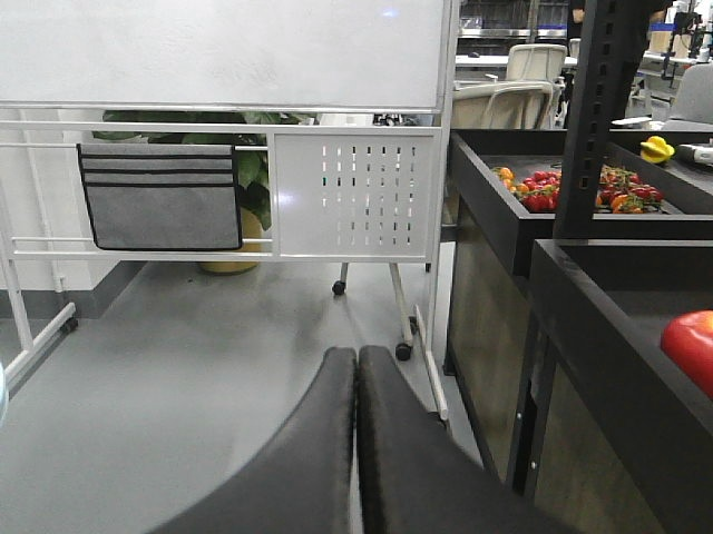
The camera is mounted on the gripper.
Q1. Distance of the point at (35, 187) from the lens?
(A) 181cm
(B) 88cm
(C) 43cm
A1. (A)

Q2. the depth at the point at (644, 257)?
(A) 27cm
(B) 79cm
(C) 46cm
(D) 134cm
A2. (B)

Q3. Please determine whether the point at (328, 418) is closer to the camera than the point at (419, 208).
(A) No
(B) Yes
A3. (B)

